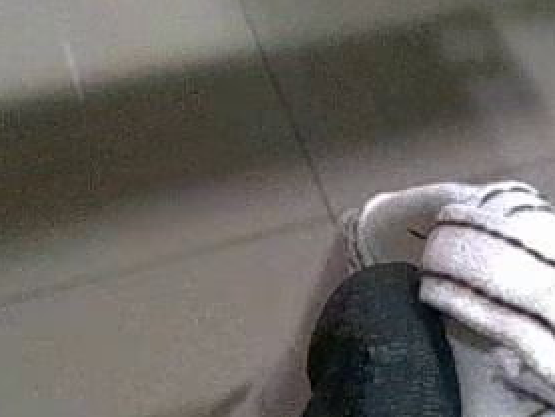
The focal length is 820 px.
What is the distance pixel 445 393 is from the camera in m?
0.066

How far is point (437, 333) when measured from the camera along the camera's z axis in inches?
2.81

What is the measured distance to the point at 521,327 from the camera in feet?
0.217

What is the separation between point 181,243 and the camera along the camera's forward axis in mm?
991
